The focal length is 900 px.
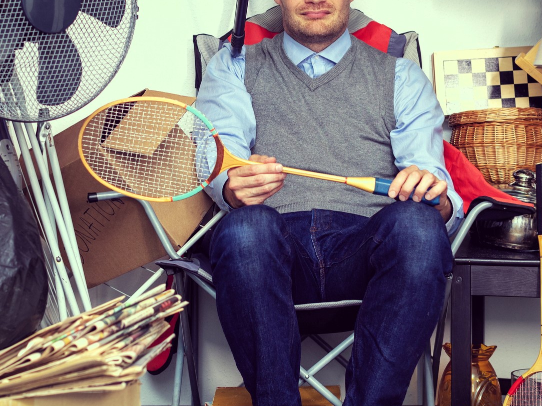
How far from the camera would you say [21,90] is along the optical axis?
1645 millimetres

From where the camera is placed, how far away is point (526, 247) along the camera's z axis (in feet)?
7.16

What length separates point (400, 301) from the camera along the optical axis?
6.09 ft

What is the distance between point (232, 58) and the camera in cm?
240

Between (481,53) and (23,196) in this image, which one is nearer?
(23,196)

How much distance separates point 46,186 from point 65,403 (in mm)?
591

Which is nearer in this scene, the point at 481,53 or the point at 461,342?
the point at 461,342

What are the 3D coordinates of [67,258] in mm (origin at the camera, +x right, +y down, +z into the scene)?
(-459, 126, 2046)

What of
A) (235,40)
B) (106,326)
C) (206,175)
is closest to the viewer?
(106,326)

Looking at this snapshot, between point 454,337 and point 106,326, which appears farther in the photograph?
point 454,337

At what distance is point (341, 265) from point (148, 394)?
36.1 inches

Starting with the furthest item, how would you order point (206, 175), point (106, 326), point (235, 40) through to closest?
point (235, 40)
point (206, 175)
point (106, 326)

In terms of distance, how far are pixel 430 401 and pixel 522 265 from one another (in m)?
0.39

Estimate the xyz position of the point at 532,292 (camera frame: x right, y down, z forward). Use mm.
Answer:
(603, 207, 2086)

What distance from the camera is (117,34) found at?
178 cm

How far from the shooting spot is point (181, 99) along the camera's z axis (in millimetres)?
2379

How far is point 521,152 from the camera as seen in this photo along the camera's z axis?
2.46m

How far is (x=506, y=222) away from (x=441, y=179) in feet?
0.67

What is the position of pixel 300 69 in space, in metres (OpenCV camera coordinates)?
(0.08, -0.35, 2.36)

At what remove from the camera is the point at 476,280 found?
6.88ft

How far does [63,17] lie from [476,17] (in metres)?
1.44

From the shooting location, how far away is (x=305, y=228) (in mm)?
2129

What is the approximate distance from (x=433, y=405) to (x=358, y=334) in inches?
14.0
